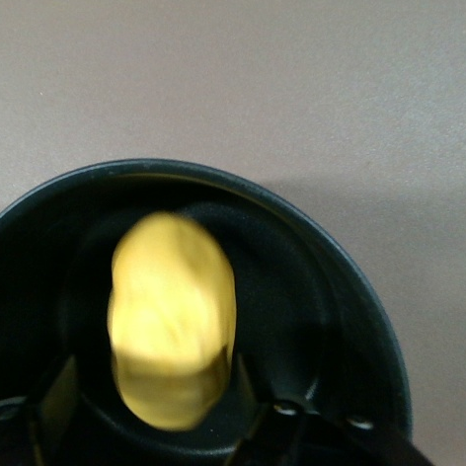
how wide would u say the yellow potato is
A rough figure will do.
The physical width of the yellow potato comes out to 48 mm.
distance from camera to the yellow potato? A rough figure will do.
Looking through the camera, the yellow potato is about 136 mm away.
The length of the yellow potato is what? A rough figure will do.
The longest side of the yellow potato is approximately 81 mm.
